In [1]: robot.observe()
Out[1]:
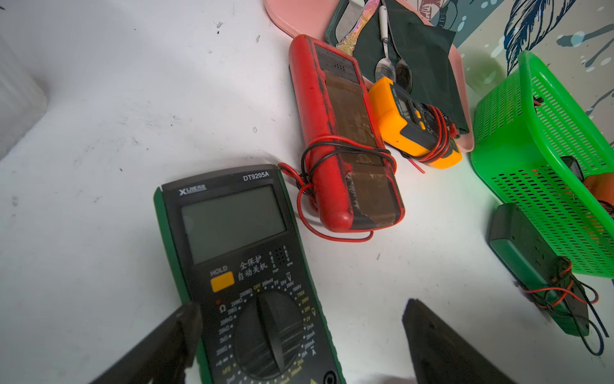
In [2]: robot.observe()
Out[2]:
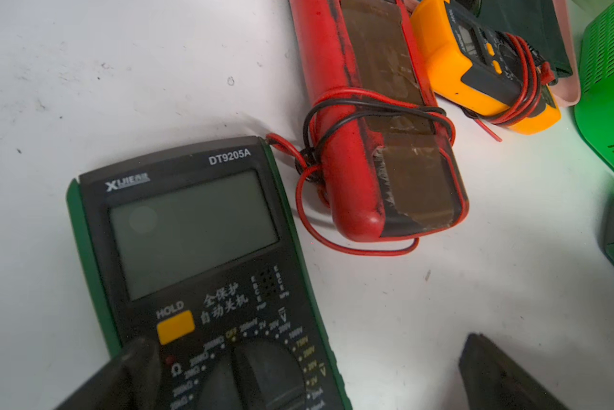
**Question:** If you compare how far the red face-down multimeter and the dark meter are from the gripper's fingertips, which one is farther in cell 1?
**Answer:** The red face-down multimeter

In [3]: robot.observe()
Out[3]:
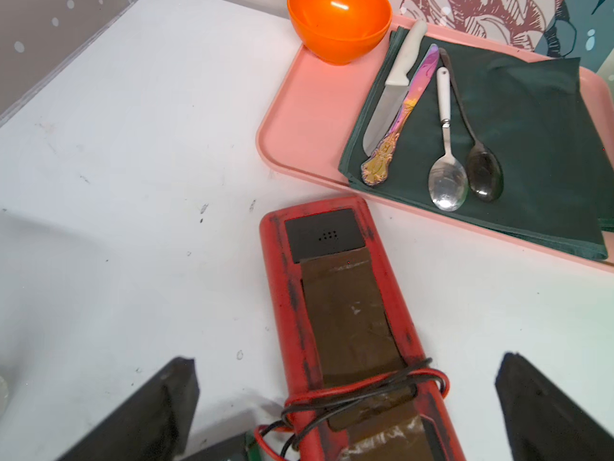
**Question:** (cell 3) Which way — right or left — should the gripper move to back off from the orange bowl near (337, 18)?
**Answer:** Right

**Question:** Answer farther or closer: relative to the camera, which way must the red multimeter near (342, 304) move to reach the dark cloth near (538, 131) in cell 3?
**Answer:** Farther

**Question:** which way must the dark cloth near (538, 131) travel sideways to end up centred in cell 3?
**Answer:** Left

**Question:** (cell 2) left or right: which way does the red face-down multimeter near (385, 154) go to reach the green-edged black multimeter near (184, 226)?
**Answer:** Left

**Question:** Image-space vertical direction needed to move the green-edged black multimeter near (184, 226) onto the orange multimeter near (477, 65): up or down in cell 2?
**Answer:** Up

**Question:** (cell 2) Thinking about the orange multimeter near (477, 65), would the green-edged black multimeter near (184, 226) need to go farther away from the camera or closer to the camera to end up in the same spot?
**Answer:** Farther

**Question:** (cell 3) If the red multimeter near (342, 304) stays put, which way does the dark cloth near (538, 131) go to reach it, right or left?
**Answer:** Left

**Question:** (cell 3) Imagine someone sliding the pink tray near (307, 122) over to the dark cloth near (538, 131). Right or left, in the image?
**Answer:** Right

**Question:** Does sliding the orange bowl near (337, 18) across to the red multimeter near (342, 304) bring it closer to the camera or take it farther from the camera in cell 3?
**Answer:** Closer

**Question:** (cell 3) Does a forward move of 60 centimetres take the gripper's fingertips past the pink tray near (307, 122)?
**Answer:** Yes

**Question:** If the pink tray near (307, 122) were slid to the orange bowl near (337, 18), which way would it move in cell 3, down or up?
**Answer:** Up

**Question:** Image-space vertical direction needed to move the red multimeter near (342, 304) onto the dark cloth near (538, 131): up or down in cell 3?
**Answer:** Up

